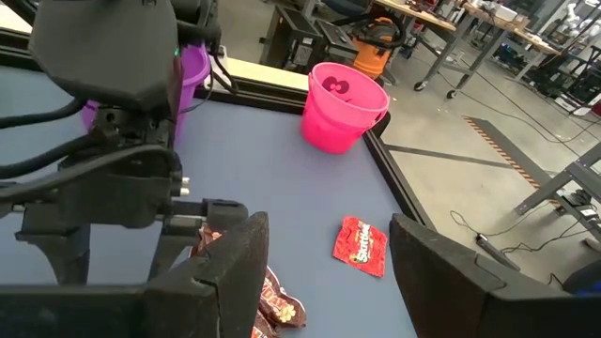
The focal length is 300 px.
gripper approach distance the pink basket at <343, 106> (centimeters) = 39.1
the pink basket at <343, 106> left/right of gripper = right
